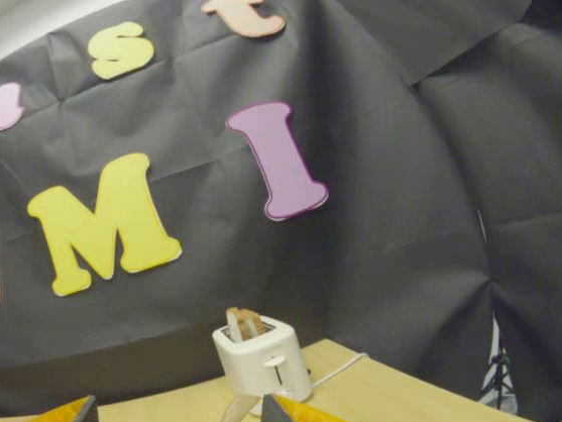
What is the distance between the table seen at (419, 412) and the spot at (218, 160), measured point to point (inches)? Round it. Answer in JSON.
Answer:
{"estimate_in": 27}
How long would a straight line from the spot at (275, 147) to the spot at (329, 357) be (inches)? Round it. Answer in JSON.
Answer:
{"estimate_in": 22}
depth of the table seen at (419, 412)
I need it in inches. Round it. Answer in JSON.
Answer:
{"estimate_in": 15}
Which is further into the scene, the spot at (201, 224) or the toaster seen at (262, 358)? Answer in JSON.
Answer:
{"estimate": "spot at (201, 224)"}
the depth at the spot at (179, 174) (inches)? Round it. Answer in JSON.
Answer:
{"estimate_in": 29}
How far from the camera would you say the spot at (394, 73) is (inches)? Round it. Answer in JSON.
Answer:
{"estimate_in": 33}
